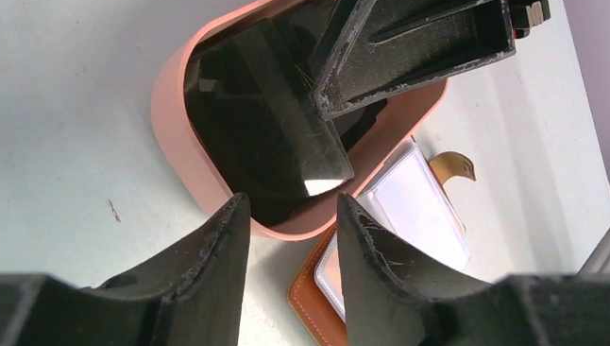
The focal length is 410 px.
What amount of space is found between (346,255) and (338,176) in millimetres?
81

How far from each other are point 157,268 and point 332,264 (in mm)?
145

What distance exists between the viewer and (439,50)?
0.163 metres

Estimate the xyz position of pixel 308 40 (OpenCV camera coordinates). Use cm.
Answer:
(0.1, -6.3, 19.0)

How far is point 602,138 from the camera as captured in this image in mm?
623

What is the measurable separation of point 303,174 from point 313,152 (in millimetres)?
11

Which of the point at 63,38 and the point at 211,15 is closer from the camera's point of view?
the point at 63,38

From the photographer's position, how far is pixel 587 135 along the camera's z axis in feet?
1.789

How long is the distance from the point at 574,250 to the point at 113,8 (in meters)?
0.521

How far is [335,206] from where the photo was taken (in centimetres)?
18.8

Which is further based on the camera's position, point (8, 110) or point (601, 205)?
point (601, 205)

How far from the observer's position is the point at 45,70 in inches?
6.17

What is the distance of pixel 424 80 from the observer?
6.36 inches

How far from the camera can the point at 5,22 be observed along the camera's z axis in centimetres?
14.9

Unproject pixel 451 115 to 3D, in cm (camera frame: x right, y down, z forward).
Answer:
(12.2, -4.8, 33.8)

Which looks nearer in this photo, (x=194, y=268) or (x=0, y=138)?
(x=194, y=268)

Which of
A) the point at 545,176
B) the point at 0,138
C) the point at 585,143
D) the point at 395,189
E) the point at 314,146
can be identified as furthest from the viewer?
the point at 585,143

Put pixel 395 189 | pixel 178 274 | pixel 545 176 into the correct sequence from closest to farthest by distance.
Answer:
pixel 178 274 < pixel 395 189 < pixel 545 176

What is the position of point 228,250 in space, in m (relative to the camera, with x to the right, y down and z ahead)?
(-0.019, 0.019, 0.100)

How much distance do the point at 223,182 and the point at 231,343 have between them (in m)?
0.063

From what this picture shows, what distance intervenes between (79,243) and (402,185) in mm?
182

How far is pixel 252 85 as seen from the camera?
18.1 centimetres

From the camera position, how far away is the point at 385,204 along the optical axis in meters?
0.249
